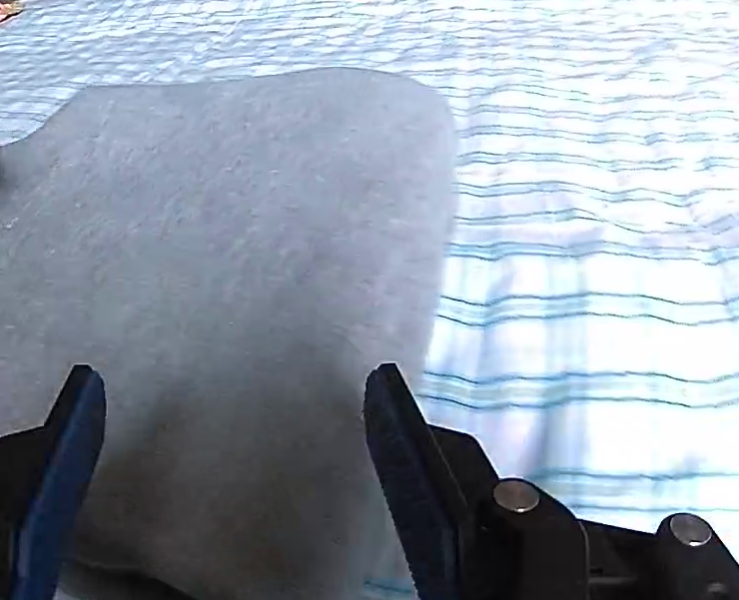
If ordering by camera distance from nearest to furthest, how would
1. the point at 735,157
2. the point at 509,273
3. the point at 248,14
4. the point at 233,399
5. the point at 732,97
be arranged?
1. the point at 233,399
2. the point at 509,273
3. the point at 735,157
4. the point at 732,97
5. the point at 248,14

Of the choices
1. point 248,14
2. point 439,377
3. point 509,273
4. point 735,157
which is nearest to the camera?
point 439,377

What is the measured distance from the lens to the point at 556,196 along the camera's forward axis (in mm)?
277

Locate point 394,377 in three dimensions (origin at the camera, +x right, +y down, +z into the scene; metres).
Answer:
(0.005, 0.015, 0.116)

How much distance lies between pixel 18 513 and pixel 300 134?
0.21 metres

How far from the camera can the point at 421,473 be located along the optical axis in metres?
0.09

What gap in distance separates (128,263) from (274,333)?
0.07 meters

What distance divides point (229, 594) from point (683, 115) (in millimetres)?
371

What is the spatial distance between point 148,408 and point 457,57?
0.40 meters

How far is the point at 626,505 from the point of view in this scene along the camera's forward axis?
0.479 feet

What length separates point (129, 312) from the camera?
0.19 metres

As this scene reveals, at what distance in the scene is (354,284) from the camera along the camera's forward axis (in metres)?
0.19

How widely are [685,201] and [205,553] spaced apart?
0.846ft

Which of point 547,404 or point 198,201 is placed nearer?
point 547,404

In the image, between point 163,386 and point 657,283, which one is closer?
point 163,386

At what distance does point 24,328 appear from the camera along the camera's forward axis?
0.19 m

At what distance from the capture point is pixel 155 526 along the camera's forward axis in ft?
0.46

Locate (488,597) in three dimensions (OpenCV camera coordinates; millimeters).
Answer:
(17, 39, 73)

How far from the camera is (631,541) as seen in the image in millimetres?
81

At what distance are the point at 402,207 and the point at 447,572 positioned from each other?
15.6 centimetres

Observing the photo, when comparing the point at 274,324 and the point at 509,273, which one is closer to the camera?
the point at 274,324

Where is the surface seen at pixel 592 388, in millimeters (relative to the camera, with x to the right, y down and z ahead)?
(67, 27, 175)

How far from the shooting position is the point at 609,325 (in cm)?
19.2
